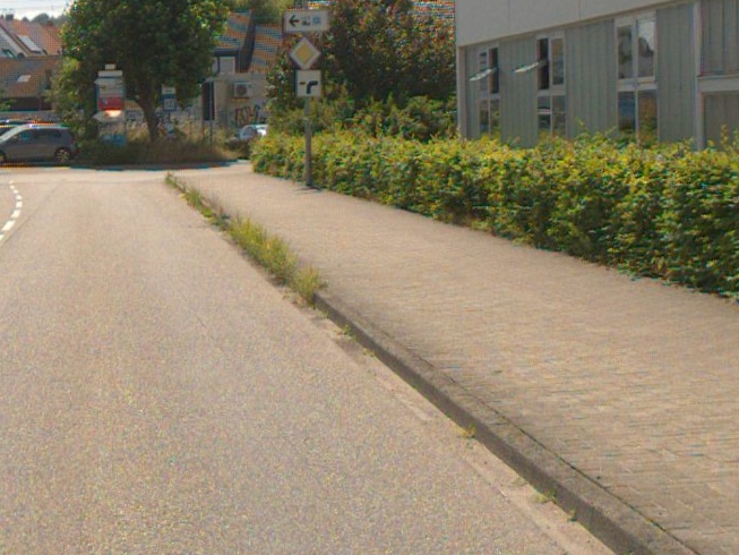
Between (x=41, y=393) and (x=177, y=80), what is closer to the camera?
(x=41, y=393)

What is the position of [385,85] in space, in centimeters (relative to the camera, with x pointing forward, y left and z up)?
(5583, -47, 555)

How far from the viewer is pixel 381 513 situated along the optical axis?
7575 millimetres

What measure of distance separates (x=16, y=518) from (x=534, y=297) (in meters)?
8.31

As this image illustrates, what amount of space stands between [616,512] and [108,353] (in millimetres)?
6208

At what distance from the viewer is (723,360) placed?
1104cm

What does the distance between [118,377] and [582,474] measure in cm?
433

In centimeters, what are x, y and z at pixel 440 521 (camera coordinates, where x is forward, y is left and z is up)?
(747, -27, -92)

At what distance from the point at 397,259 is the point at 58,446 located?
11.0 metres

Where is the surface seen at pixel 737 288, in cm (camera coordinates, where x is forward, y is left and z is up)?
(1426, -275, -7)

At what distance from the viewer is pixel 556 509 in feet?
25.4

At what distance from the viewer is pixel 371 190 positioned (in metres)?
33.8

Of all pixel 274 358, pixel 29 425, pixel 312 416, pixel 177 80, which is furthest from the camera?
pixel 177 80

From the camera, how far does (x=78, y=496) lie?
306 inches

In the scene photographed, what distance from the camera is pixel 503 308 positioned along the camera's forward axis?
14.3m

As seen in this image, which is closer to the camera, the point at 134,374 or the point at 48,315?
the point at 134,374

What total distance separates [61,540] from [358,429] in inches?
116

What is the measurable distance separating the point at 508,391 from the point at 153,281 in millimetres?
9479

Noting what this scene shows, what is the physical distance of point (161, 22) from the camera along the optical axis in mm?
73164

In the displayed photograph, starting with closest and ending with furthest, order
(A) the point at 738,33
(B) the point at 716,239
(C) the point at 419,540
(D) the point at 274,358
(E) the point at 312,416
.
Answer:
(C) the point at 419,540
(E) the point at 312,416
(D) the point at 274,358
(B) the point at 716,239
(A) the point at 738,33

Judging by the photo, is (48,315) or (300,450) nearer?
(300,450)

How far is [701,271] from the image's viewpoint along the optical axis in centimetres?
1524

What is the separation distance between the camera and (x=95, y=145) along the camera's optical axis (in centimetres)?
7293
